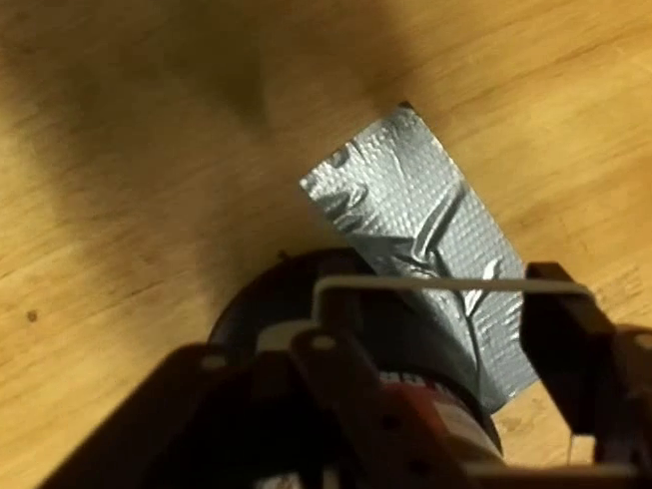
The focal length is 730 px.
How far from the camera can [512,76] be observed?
262 millimetres

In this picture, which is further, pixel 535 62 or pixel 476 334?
pixel 476 334

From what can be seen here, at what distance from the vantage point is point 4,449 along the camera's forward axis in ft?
0.927

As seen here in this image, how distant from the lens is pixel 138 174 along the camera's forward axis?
0.255 metres

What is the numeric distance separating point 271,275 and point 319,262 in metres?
0.018

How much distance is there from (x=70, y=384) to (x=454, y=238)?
15.5 centimetres

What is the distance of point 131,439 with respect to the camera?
10.1cm

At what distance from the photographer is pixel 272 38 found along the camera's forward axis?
246 mm

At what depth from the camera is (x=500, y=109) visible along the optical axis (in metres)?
0.265

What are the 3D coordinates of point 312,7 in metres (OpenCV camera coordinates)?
(-0.005, -0.081, 0.244)

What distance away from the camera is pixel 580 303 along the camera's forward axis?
14.6 centimetres

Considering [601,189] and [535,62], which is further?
[601,189]

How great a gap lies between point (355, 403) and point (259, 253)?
17.1 centimetres

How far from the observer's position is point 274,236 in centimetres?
27.0

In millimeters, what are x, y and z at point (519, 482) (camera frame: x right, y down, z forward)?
(25, 31, 97)

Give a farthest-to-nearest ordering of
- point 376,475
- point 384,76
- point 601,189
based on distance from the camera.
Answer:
1. point 601,189
2. point 384,76
3. point 376,475

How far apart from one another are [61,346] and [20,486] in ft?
0.204

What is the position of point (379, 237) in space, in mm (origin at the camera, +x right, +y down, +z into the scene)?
(20, -3, 273)

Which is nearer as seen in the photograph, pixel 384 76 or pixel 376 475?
pixel 376 475

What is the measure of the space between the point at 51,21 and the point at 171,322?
0.115 metres

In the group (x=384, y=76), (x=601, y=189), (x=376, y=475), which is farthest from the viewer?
(x=601, y=189)

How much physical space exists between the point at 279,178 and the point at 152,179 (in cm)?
4.5

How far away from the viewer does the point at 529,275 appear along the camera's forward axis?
0.589 ft
